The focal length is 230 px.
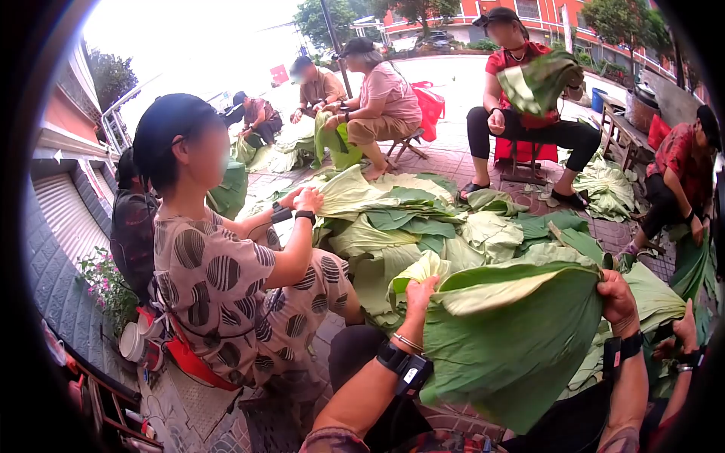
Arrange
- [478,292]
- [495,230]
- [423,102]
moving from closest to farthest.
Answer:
[478,292] < [495,230] < [423,102]

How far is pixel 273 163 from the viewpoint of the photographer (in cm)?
207.5

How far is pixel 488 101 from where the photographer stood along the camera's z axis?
0.879m

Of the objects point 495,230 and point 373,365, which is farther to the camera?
point 495,230

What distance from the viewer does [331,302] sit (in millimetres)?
607

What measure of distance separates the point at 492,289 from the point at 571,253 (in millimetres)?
666

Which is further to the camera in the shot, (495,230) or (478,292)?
(495,230)

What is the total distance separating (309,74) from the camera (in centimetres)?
162.1

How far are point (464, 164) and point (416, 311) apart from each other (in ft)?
4.341

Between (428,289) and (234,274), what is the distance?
0.348m

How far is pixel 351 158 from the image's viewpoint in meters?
1.558

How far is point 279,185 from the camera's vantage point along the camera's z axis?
5.841 feet

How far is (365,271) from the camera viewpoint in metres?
0.760

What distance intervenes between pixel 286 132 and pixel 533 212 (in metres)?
1.874

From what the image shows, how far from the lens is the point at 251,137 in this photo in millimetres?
2197

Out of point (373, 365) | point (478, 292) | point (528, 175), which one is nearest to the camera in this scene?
point (478, 292)

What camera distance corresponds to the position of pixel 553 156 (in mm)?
1108

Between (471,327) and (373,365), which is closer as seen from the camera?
(471,327)

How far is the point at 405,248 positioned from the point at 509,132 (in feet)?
3.213

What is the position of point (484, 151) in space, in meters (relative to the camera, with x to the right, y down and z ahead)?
(0.533, -0.375, 1.054)

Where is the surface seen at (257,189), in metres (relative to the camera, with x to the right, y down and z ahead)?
(-1.069, -0.316, 1.824)

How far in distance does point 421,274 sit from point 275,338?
0.392 m

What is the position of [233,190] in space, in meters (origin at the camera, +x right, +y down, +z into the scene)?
(-0.844, -0.198, 1.139)
